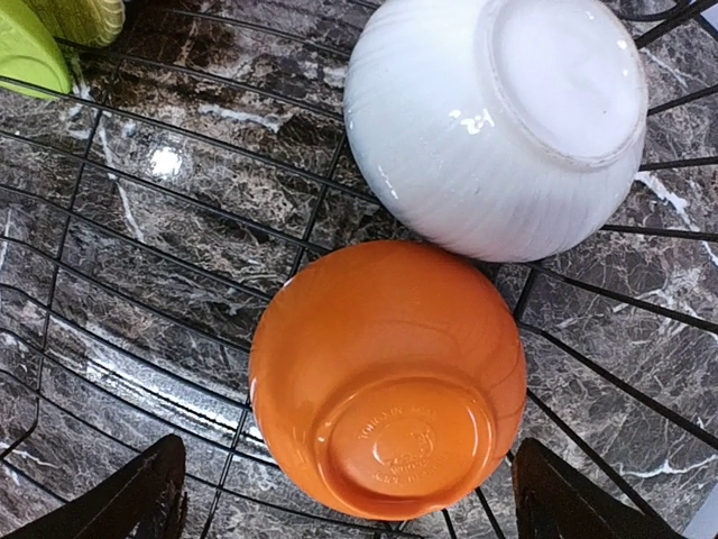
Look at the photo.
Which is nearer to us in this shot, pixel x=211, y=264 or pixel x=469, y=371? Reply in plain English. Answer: From the camera's viewpoint, the closer of pixel x=211, y=264 and pixel x=469, y=371 is pixel x=469, y=371.
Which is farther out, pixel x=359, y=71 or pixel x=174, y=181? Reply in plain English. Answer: Between pixel x=359, y=71 and pixel x=174, y=181, the more distant from the lens is pixel x=174, y=181.
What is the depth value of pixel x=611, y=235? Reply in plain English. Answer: In this image, the depth of pixel x=611, y=235 is roughly 17.7 cm.
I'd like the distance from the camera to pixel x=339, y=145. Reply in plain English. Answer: The distance from the camera to pixel x=339, y=145 comes out to 16.8 cm.
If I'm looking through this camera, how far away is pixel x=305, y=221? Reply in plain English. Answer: Relative to the camera, pixel x=305, y=221 sits at a depth of 17.4 cm.
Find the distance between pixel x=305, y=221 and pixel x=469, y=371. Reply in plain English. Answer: A string stretched from pixel x=305, y=221 to pixel x=469, y=371 would measure 10.1 cm.
